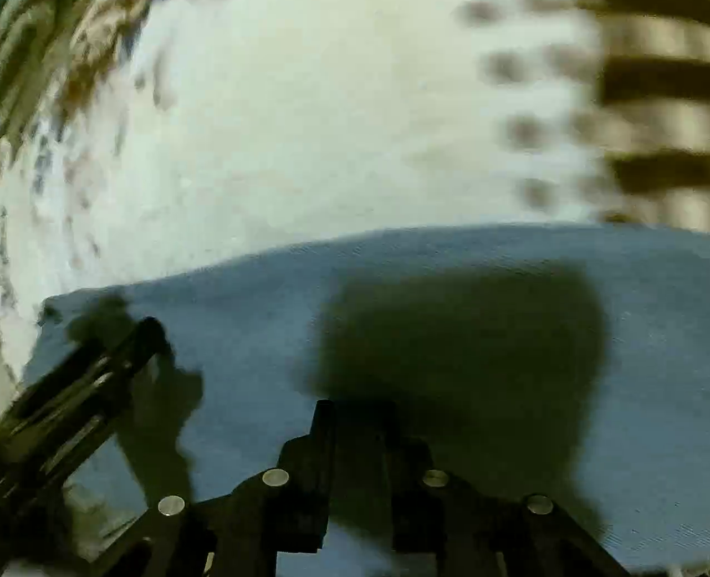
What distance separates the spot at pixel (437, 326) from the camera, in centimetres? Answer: ~9.0 cm.
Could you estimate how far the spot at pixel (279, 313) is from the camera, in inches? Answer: ~4.3 in.
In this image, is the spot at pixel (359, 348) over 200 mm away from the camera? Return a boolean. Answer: False
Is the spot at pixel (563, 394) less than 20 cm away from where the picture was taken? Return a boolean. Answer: True
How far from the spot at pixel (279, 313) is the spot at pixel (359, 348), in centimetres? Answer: ~2.9 cm.
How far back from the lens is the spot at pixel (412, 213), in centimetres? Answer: ~8.5 cm.
